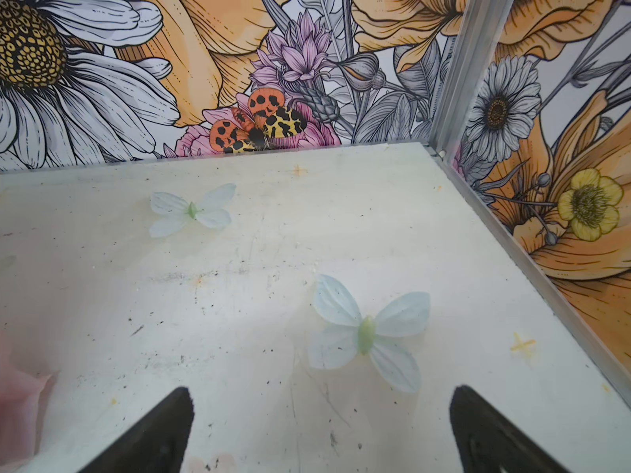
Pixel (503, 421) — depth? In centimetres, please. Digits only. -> 7.1
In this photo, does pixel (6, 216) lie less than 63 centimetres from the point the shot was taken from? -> yes
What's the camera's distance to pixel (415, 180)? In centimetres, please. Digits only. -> 36.0
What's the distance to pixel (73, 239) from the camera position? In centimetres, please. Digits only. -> 29.3
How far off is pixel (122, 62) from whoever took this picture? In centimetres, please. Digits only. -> 35.3
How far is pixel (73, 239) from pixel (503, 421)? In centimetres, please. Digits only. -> 38.8
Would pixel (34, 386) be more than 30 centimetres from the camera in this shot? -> no
